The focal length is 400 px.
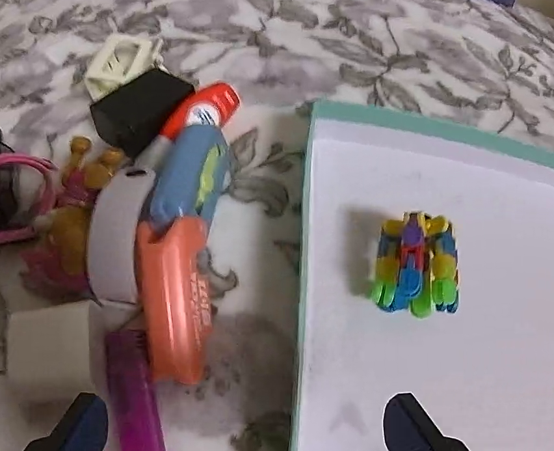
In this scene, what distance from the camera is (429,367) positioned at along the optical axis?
17.0 cm

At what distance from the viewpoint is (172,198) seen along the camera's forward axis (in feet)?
0.53

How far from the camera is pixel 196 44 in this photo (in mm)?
277

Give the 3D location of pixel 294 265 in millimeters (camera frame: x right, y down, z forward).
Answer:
(8, 19, 195)

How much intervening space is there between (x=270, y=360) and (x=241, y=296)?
0.03 metres

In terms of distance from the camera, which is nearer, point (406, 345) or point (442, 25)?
point (406, 345)

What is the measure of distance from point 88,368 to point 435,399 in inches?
6.06

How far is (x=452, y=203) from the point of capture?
0.22 metres

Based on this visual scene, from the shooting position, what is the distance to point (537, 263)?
205 mm

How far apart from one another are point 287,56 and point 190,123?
0.381ft

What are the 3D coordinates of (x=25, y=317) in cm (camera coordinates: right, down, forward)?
(-10.9, 3.7, 14.5)

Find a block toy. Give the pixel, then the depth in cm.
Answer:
[417, 264], 15.9 cm

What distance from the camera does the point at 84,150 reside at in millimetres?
179

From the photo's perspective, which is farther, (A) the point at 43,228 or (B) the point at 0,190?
(B) the point at 0,190

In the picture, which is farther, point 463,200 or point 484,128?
point 484,128

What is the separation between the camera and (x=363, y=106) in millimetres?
212

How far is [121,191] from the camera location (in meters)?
0.16

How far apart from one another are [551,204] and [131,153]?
0.27 meters
